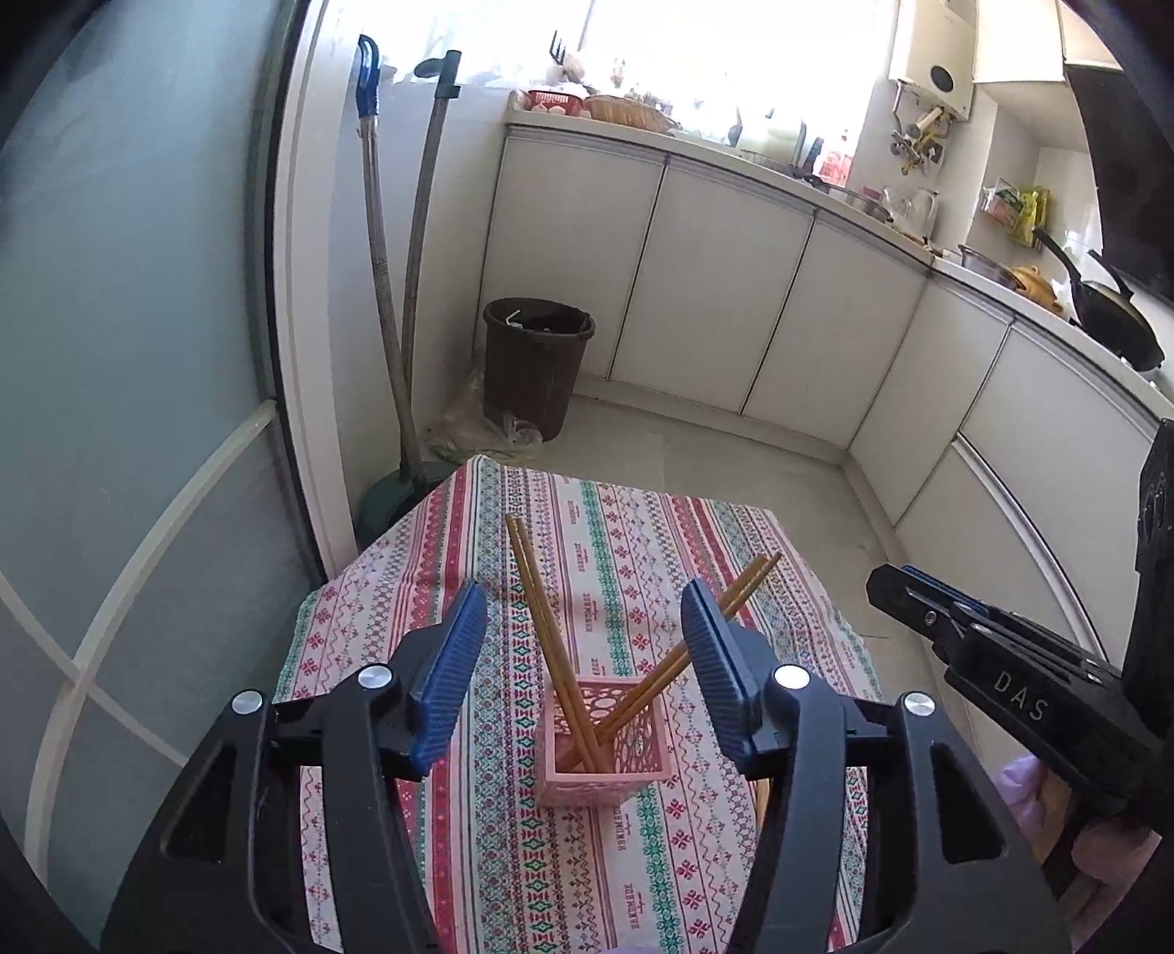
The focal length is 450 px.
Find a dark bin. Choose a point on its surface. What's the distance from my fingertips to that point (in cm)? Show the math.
Where the fingertips would meet: pixel (585, 597), depth: about 13.1 cm
Dark bin: pixel (532, 362), depth: about 94.0 cm
Forward = object depth - fingertip depth = 94.0 - 13.1 = 80.9 cm
Right of the fingertips: about -11.6 cm
Down from the fingertips: about -28.4 cm
Total distance = sqrt(forward^2 + right^2 + down^2) = sqrt(80.9^2 + (-11.6)^2 + (-28.4)^2) = 86.5 cm
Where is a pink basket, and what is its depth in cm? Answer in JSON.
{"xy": [637, 750], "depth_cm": 27.9}
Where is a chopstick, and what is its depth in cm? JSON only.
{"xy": [556, 657], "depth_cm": 26.1}
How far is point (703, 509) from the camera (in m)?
0.597
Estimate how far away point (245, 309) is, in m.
0.234
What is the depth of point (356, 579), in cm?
40.5
